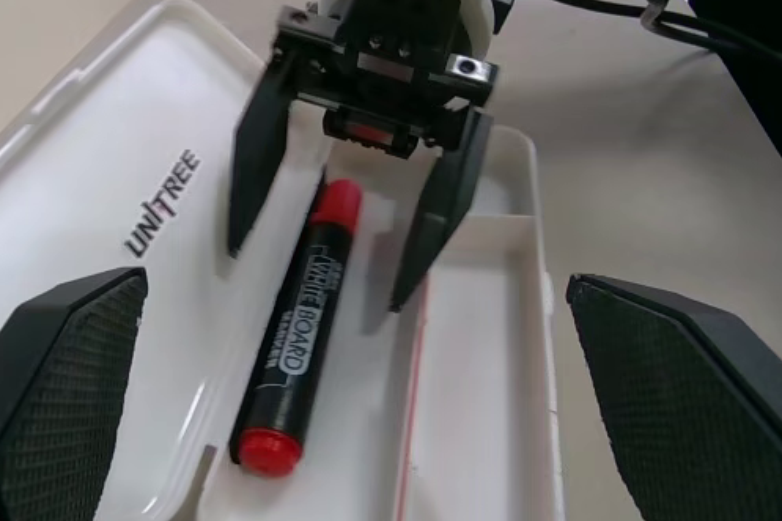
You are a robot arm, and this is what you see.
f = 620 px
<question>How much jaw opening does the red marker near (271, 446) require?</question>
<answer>0.019 m</answer>
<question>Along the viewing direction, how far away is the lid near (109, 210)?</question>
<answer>0.193 m</answer>
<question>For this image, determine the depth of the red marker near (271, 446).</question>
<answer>0.181 m</answer>
